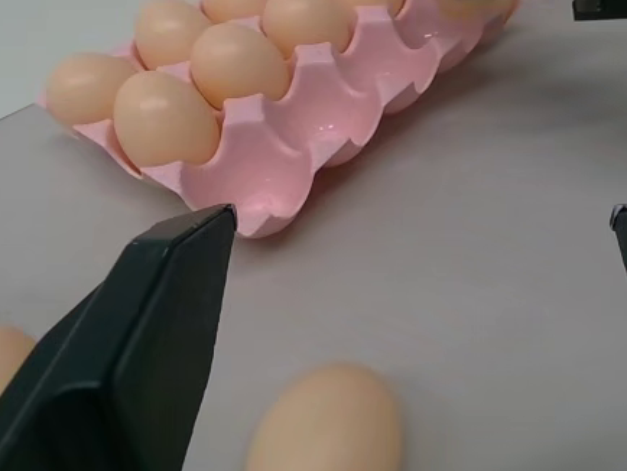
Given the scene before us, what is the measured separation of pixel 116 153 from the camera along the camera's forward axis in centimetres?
24.0

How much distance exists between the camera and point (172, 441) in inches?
3.00

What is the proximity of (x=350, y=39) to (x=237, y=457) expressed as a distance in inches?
7.71

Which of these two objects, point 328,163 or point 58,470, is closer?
point 58,470

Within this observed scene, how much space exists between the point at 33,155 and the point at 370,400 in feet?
0.697

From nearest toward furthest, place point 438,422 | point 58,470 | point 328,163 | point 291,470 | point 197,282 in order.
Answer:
point 58,470
point 197,282
point 291,470
point 438,422
point 328,163

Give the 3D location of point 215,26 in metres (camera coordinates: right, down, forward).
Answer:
(-0.043, -0.093, 0.250)

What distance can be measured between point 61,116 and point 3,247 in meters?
0.060

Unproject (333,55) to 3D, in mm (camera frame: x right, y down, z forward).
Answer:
(9, -82, 254)

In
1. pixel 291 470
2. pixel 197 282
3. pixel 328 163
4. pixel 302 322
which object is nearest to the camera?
pixel 197 282

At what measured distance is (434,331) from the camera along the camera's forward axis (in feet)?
0.637

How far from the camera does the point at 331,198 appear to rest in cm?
24.5

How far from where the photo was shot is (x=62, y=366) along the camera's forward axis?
6.4 cm

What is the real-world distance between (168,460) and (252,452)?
83 millimetres

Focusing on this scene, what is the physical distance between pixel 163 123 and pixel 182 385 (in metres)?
0.168

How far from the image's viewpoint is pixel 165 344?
0.239 feet

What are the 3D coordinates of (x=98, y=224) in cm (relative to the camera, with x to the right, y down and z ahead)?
(-8.9, -0.5, 24.7)

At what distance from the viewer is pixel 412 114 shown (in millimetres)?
278

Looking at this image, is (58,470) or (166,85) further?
(166,85)

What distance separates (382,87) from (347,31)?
5.2cm

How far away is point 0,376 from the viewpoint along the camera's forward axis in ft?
0.567

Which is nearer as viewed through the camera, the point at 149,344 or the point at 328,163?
the point at 149,344

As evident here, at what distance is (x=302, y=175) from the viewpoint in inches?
8.91
